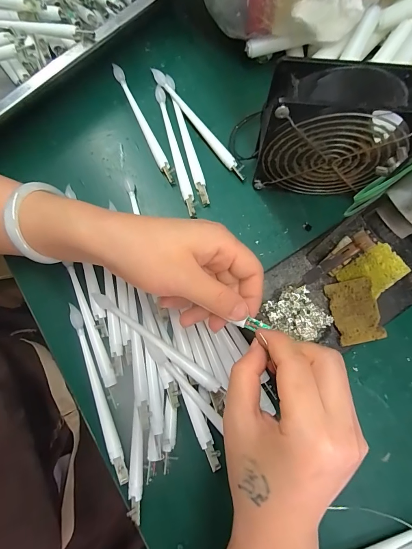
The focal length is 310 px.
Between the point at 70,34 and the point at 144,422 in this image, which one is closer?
the point at 144,422

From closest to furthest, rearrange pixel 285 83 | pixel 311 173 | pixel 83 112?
pixel 285 83
pixel 311 173
pixel 83 112

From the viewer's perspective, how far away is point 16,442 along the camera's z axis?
0.782 ft

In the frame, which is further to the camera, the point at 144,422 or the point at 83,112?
the point at 83,112

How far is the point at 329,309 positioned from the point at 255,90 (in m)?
0.246

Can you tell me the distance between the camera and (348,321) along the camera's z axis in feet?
0.910

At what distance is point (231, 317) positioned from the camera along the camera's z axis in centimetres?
21.9

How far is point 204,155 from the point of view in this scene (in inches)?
13.25

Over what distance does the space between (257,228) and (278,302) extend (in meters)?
0.080

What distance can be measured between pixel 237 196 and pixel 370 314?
0.555 ft

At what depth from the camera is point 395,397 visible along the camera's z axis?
0.931 feet

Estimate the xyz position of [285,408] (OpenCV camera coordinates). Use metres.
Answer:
(0.042, 0.072, 0.167)

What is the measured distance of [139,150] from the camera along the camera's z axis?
0.336m

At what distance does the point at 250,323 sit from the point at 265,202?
15.2 centimetres

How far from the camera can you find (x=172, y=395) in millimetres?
269

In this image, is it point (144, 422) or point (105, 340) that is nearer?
point (144, 422)

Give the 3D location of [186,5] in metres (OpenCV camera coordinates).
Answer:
(-0.022, -0.308, 0.358)

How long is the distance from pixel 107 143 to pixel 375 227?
0.929 ft

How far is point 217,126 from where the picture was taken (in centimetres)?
34.6

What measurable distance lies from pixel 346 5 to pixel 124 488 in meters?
0.458

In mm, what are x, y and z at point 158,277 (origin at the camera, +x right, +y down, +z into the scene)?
(-30, 2, 199)

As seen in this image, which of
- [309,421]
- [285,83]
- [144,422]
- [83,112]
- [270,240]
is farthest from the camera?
[83,112]

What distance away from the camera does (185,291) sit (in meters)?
0.203
